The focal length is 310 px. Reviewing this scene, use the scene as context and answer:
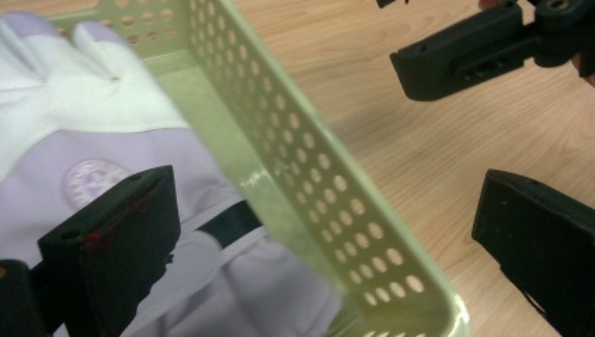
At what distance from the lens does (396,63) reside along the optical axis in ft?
0.364

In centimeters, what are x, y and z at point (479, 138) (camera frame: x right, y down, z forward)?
(18.5, -3.1, 30.8)

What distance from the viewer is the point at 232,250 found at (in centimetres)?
13.8

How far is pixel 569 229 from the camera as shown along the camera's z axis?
63mm

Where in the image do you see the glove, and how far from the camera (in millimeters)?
(84, 120), 144 millimeters

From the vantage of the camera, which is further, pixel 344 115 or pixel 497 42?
pixel 344 115

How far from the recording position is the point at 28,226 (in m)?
0.125

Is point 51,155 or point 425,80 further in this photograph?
point 51,155

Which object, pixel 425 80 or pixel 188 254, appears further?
pixel 188 254

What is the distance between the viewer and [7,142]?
128 mm

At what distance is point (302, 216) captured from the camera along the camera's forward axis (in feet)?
0.700

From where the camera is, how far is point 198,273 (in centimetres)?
13.1

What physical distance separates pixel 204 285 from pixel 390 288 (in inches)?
3.87

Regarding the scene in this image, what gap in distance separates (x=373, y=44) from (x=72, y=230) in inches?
13.90

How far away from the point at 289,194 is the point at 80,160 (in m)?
0.124

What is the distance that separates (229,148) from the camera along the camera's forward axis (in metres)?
0.234

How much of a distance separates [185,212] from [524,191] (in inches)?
5.28

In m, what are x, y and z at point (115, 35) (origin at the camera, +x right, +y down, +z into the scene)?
(-0.110, -0.080, 0.183)
